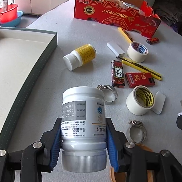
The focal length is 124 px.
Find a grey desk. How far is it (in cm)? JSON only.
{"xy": [50, 82], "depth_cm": 22.6}
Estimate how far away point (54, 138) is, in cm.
8.5
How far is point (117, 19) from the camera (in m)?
0.350
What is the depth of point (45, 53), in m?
0.226
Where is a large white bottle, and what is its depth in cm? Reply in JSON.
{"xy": [83, 126], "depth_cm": 8.8}
